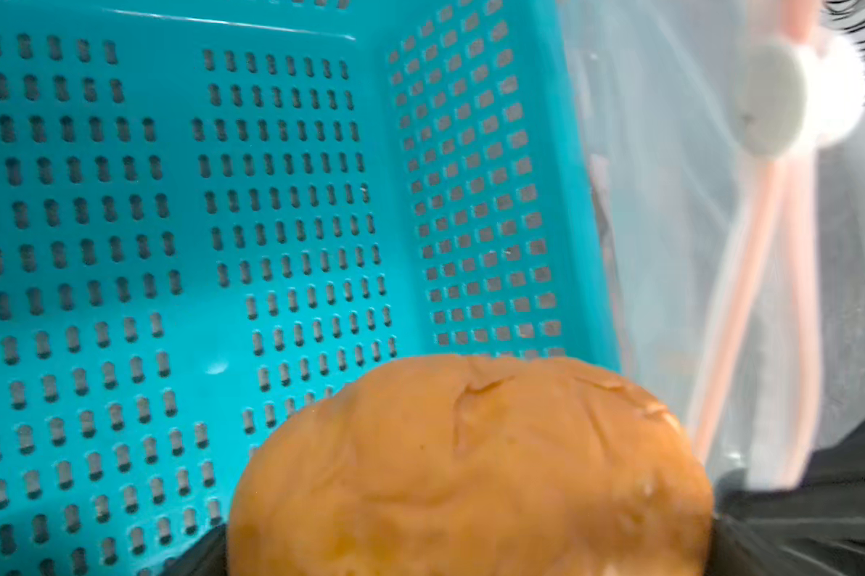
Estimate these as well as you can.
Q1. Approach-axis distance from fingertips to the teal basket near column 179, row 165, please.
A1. Roughly 14.4 cm

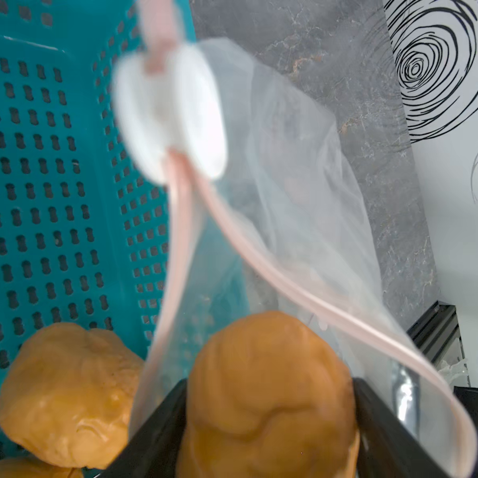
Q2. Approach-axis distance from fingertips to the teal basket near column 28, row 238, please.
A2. Roughly 8.8 cm

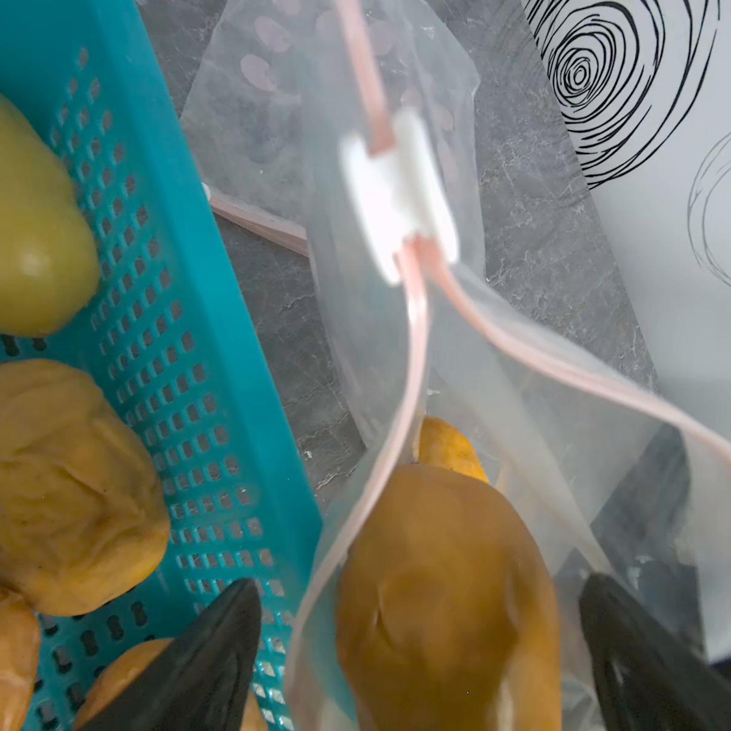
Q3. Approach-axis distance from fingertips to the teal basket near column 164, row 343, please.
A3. Roughly 7.2 cm

